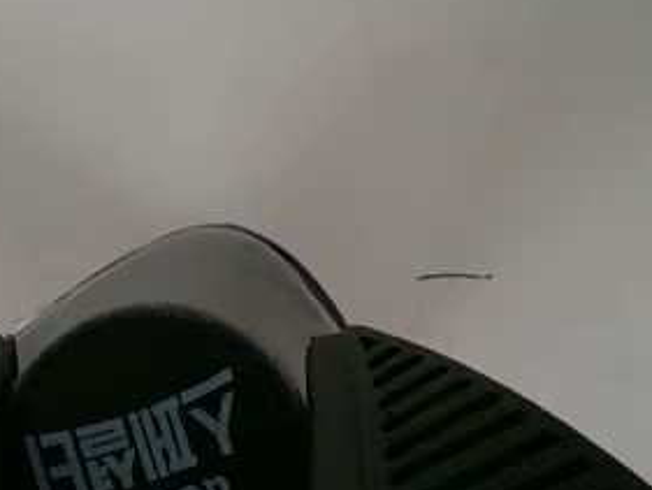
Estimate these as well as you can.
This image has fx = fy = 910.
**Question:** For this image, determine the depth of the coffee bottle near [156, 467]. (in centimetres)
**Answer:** Around 10.8 cm

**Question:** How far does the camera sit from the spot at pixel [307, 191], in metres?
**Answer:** Around 0.284 m

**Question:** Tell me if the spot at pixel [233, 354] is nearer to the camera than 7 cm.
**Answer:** No

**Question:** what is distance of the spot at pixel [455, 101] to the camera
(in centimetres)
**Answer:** Around 29.2 cm

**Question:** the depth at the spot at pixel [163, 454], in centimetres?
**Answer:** Around 10.9 cm

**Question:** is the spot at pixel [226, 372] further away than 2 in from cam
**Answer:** Yes

